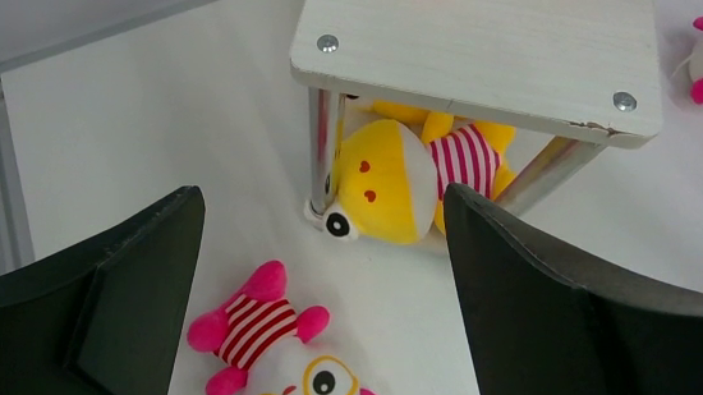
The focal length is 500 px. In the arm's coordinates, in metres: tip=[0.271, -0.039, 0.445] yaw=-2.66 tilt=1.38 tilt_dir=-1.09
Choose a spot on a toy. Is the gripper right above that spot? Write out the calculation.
Toy: at (302, 391)
Going straight down, the gripper lands at: (331, 345)
Offset right in the picture ≈ -0.025 m
Offset up in the picture ≈ -0.042 m
Picture right, in the arm's axes = (cos(yaw), sin(yaw)) = (cos(-2.66), sin(-2.66)) = (-0.886, -0.463)
Picture up, in the arm's axes = (-sin(yaw), cos(yaw)) = (0.463, -0.886)
Move = offset right × picture right + offset up × picture up = -0.025 × (-0.886, -0.463) + (-0.042) × (0.463, -0.886) = (0.003, 0.049) m
Goal = tip + move = (0.271, -0.039) + (0.003, 0.049) = (0.274, 0.010) m
Distance to move = √(0.003² + 0.049²) = 0.049 m
Lined up (within 0.02 m)? 0.049 ≥ 0.02, so no
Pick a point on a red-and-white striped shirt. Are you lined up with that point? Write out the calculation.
Red-and-white striped shirt: at (258, 324)
Going straight down, the gripper lands at: (331, 345)
Offset right in the picture ≈ -0.069 m
Offset up in the picture ≈ 0.016 m
Picture right, in the arm's axes = (cos(yaw), sin(yaw)) = (cos(-2.66), sin(-2.66)) = (-0.886, -0.463)
Picture up, in the arm's axes = (-sin(yaw), cos(yaw)) = (0.463, -0.886)
Move = offset right × picture right + offset up × picture up = -0.069 × (-0.886, -0.463) + 0.016 × (0.463, -0.886) = (0.069, 0.018) m
Goal = tip + move = (0.271, -0.039) + (0.069, 0.018) = (0.340, -0.021) m
Distance to move = √(0.069² + 0.018²) = 0.071 m
Lined up (within 0.02 m)? 0.071 ≥ 0.02, so no
